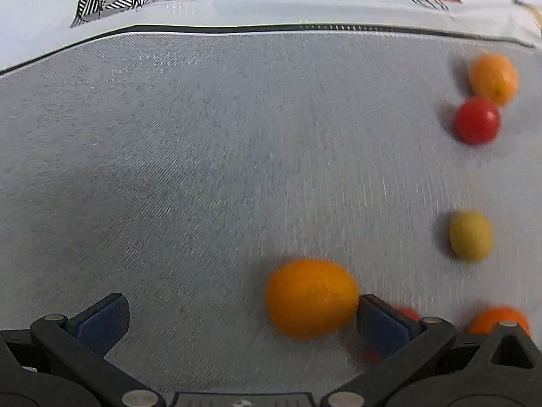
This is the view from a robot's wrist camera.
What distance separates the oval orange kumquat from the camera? 5.2 in
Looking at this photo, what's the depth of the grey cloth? 6.5 in
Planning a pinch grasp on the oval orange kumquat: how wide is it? 1.5 in
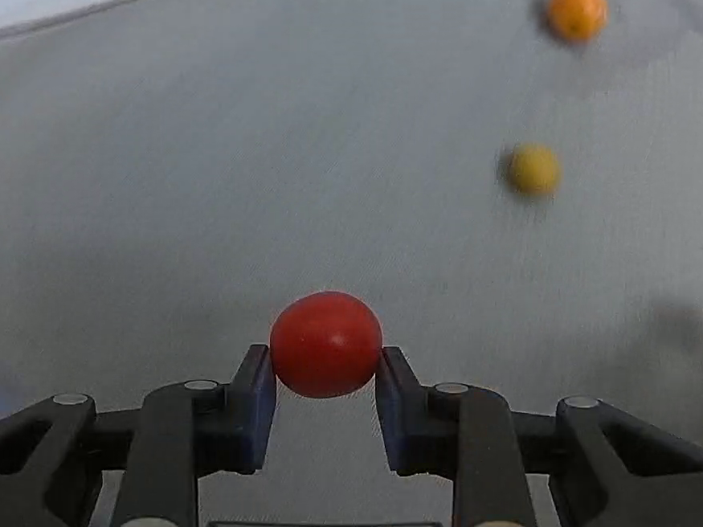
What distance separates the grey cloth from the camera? 11.3 in
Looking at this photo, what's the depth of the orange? 12.4 in
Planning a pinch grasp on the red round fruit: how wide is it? 1.0 in
